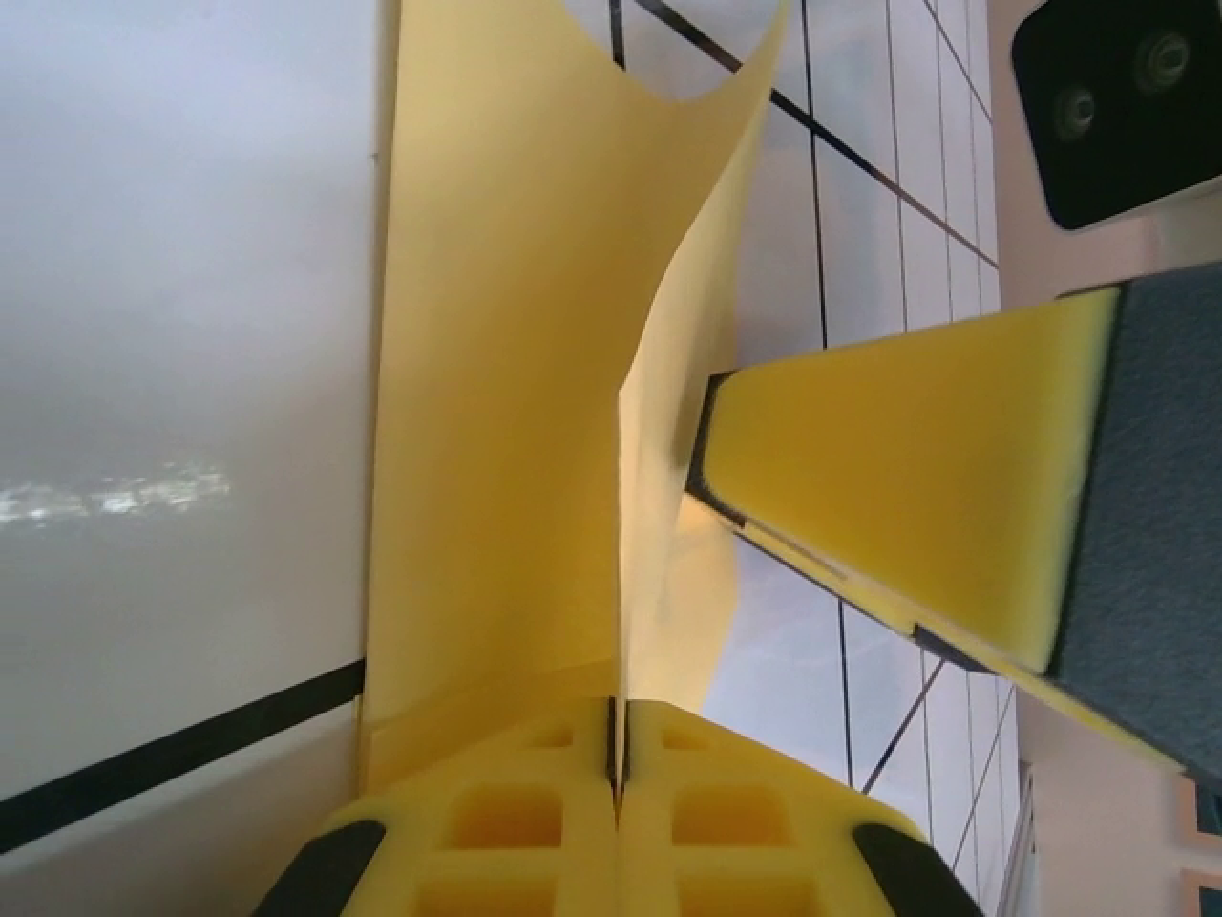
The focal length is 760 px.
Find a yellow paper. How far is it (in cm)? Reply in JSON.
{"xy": [554, 186], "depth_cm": 11.2}
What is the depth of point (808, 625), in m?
0.197
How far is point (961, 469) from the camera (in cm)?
7.2
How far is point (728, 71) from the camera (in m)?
0.164
